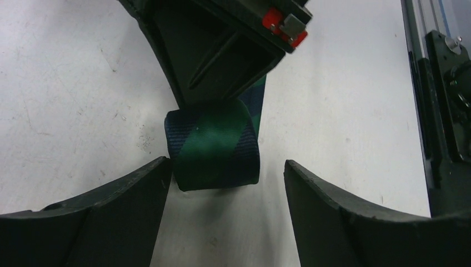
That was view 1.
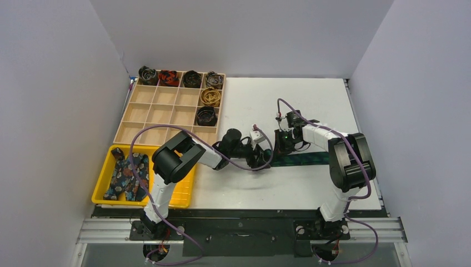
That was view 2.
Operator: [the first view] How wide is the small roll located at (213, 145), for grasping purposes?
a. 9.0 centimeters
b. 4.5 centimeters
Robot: b
